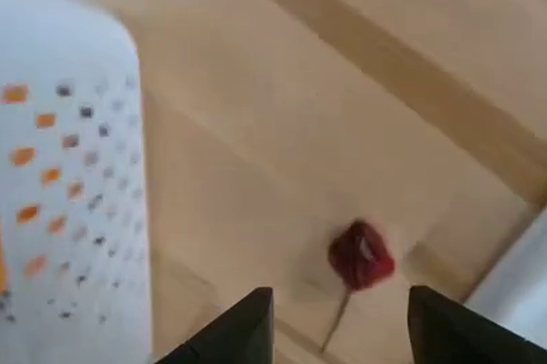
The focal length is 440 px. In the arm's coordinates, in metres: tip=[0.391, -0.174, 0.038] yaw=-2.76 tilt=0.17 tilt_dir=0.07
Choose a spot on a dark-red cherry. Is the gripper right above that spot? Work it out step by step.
Dark-red cherry: at (363, 256)
Going straight down, the gripper lands at: (353, 266)
Gap right in the picture ~ 0.003 m
Gap up in the picture ~ 0.004 m
Picture right, in the arm's axes = (cos(yaw), sin(yaw)) = (cos(-2.76), sin(-2.76)) = (-0.928, -0.372)
Picture up, in the arm's axes = (-sin(yaw), cos(yaw)) = (0.372, -0.928)
Move = gap right * picture right + gap up * picture up = 0.003 * (-0.928, -0.372) + 0.004 * (0.372, -0.928) = (-0.001, -0.005) m
Goal = tip + move = (0.391, -0.174) + (-0.001, -0.005) = (0.390, -0.179) m
Length of the move = sqrt((-0.001)**2 + (-0.005)**2) = 0.005 m
Lined up (within 0.02 m)? 0.005 < 0.02, so yes
